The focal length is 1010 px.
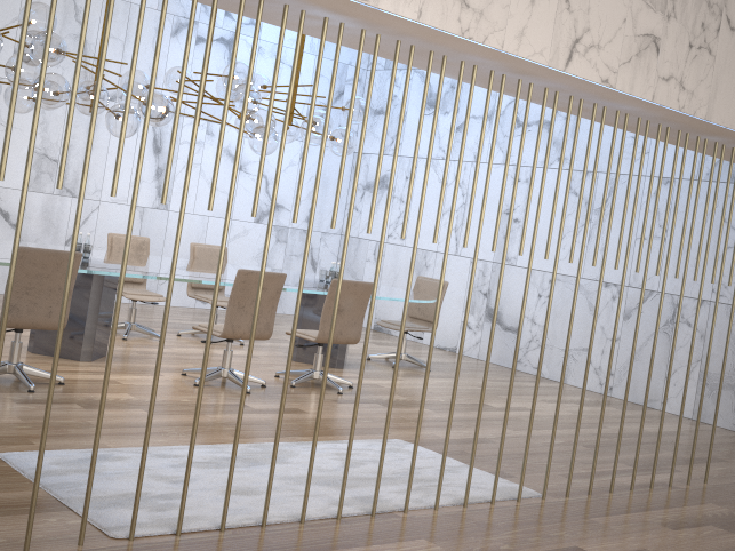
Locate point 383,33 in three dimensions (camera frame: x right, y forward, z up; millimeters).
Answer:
(83, 5187, 1250)

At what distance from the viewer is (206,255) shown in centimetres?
1107

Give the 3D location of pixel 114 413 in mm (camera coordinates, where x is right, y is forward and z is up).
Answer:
(-1686, 6768, -917)

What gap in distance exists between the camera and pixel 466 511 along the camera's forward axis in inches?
229

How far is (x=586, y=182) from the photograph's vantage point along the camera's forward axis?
11996 mm

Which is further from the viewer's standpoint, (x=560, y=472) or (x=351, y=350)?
(x=351, y=350)

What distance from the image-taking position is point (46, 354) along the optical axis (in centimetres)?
842

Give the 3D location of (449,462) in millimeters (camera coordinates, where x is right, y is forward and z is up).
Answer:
(548, 6906, -1248)

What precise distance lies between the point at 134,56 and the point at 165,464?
8.19 ft

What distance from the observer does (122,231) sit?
12741mm

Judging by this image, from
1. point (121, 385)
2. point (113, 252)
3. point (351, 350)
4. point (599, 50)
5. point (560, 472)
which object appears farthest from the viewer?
point (351, 350)

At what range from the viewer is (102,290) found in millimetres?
8445

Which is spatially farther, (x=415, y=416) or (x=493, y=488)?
(x=415, y=416)

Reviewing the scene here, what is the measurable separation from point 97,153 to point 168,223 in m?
1.37

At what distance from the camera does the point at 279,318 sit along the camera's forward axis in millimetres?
14044

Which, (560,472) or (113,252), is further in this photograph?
(113,252)

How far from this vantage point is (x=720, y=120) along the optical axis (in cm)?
664

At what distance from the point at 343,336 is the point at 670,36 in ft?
13.2

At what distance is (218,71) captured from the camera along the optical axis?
1332cm

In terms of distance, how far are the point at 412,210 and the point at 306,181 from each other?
1639 millimetres

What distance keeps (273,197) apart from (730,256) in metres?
7.27

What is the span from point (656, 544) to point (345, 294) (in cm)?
378

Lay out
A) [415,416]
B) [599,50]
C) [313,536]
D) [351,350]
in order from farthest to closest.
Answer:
[351,350]
[415,416]
[599,50]
[313,536]
